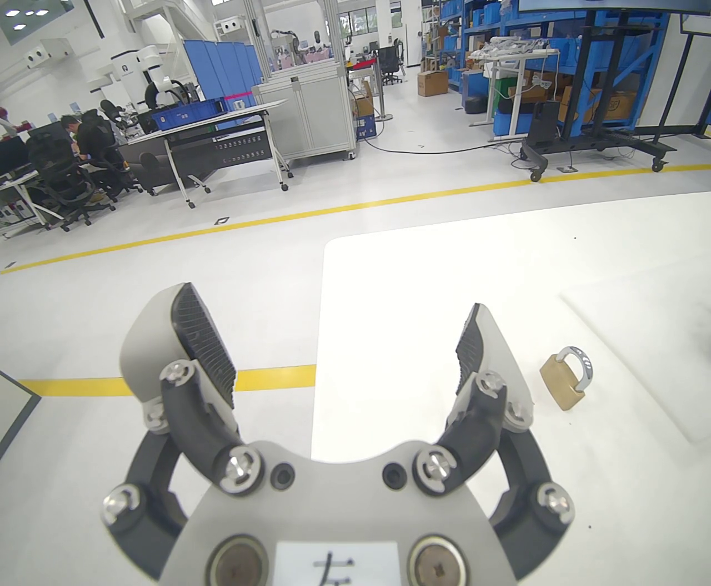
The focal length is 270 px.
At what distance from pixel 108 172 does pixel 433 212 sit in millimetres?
4741

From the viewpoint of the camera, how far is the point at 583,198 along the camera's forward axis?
1.755m

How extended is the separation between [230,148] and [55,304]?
215.8 centimetres

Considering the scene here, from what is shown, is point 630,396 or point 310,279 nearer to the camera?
point 630,396

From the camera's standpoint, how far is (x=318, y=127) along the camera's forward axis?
118.37 inches

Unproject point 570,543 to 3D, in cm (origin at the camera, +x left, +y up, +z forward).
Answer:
(-17.5, -19.5, 18.2)

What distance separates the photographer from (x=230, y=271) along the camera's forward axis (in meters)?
1.889

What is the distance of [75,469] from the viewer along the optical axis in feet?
3.376

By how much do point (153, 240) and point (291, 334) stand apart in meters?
2.085

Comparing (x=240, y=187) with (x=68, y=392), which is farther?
(x=240, y=187)

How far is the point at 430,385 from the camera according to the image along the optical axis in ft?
0.955

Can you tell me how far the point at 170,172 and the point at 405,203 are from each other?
10.171 feet

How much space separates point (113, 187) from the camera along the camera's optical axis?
3.902 metres

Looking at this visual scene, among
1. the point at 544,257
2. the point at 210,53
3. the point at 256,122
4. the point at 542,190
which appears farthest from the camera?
the point at 210,53

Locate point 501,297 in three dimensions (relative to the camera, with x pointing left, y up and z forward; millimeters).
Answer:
(-212, -5, 356)

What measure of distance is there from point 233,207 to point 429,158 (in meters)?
2.086

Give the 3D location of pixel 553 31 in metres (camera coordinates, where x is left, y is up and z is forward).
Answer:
(-2.594, 3.265, 2.913)

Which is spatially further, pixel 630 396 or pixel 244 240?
pixel 244 240

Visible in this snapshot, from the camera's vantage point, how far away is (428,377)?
29.8cm

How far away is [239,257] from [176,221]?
1321 millimetres

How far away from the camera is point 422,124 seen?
3711 mm

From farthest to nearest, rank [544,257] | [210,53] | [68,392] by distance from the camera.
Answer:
[210,53] > [68,392] > [544,257]

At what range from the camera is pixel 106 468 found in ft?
3.352
